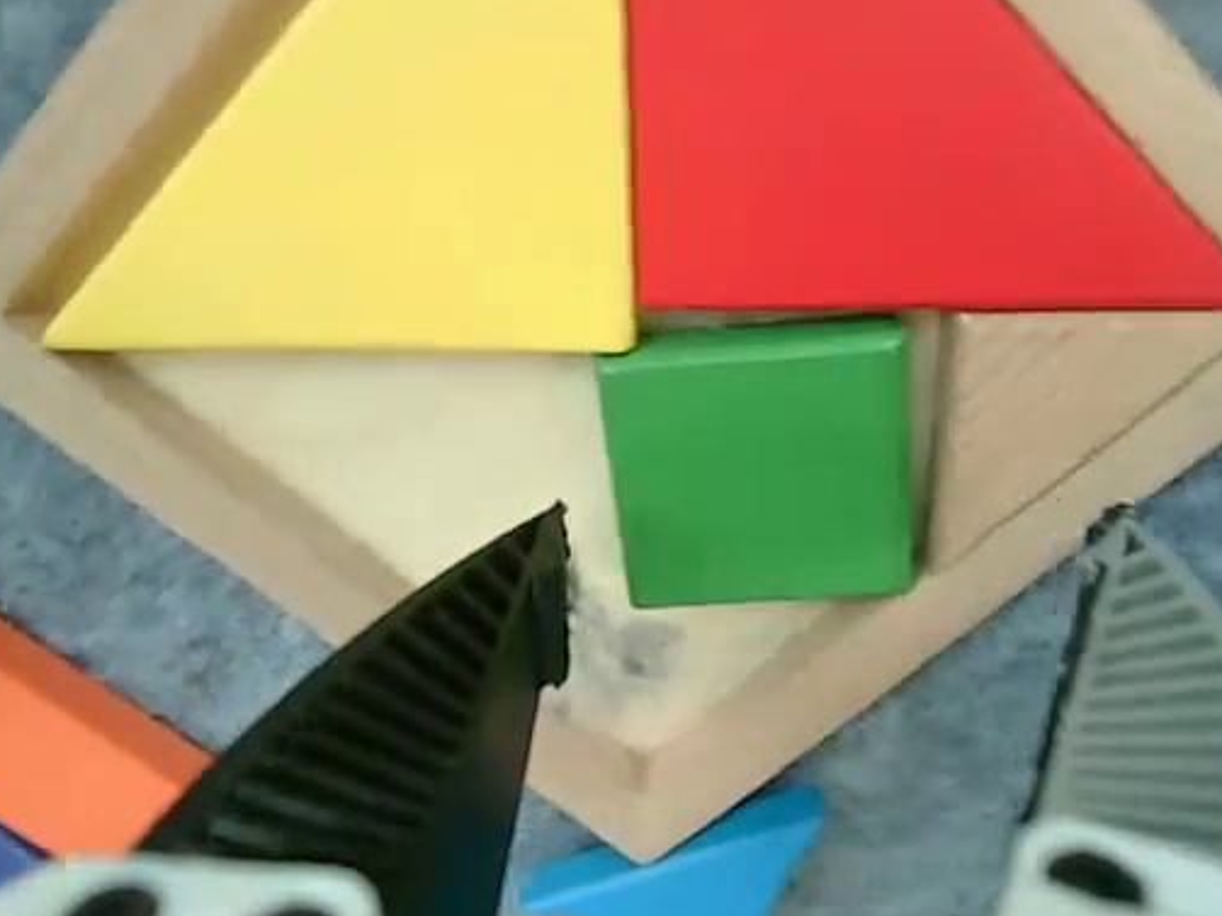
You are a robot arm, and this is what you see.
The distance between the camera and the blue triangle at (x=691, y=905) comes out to 6.1 in.
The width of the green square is 1.3 in.
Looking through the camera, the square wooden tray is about 5.4 in away.
